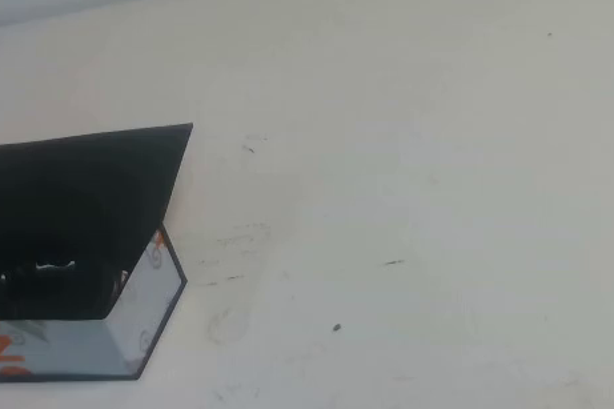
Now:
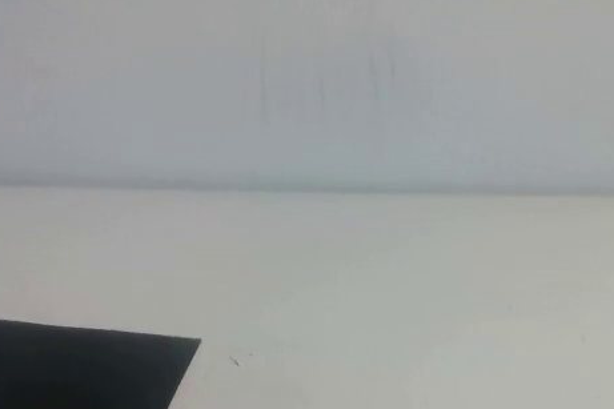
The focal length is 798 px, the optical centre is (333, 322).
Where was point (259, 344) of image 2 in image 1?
[265, 124]
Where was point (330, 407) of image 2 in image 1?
[353, 169]
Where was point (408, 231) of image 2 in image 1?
out of view
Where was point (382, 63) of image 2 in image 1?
out of view
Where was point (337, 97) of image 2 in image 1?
out of view
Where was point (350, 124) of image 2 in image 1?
out of view
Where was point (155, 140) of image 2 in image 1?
out of view
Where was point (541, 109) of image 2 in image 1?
out of view
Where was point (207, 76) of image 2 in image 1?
out of view
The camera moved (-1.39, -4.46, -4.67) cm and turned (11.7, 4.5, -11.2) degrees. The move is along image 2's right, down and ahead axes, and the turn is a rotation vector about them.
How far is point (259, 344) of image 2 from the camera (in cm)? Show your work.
Match in image 1: (265, 124)
Lens distortion: small
Corrected for the turn = (265, 124) rotated by (-11.7, -4.5, 11.2) degrees = (228, 274)
Disparity in y = 274 - 344 = -70 px
Pixels from centre = 274 - 322 = -48 px
Depth = (focal length * move down - pixels from centre * move ahead) / disparity = (798 * (-4.46) - (-48) * (-4.67)) / (-70) = (-3559.08 - 224.16) / (-70) = -3783.24 / (-70) = 54.0 cm
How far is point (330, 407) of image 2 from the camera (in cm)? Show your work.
Match in image 1: (353, 169)
Lens distortion: small
Corrected for the turn = (353, 169) rotated by (-11.7, -4.5, 11.2) degrees = (304, 333)
Disparity in y = 333 - 407 = -74 px
Pixels from centre = 333 - 322 = 11 px
Depth = (focal length * move down - pixels from centre * move ahead) / disparity = (798 * (-4.46) - 11 * (-4.67)) / (-74) = (-3559.08 - (-51.37)) / (-74) = -3507.71 / (-74) = 47.4 cm
